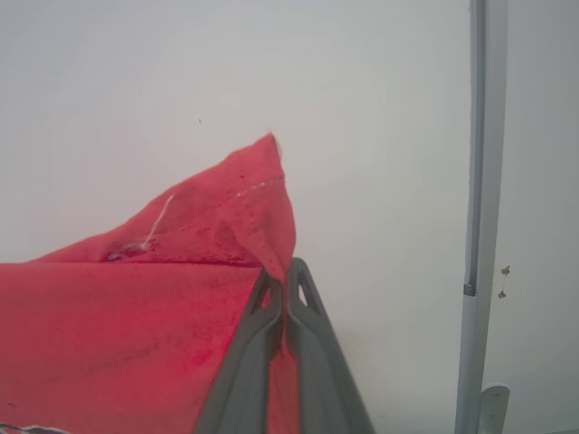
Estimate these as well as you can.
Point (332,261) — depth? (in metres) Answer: roughly 0.330 m
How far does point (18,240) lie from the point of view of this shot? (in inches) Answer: roughly 11.8 in
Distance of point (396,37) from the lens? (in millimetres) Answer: roughly 295 mm
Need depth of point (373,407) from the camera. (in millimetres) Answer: roughly 406 mm
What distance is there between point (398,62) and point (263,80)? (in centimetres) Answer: roughly 13.4 cm
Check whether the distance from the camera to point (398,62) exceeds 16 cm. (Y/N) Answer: Y
